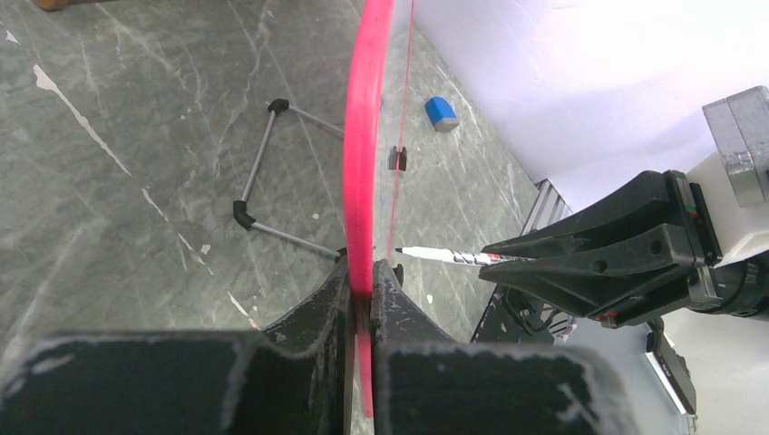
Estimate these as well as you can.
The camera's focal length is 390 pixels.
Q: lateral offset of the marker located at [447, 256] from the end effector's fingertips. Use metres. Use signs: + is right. 0.051
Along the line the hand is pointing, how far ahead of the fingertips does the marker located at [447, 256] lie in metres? 0.075
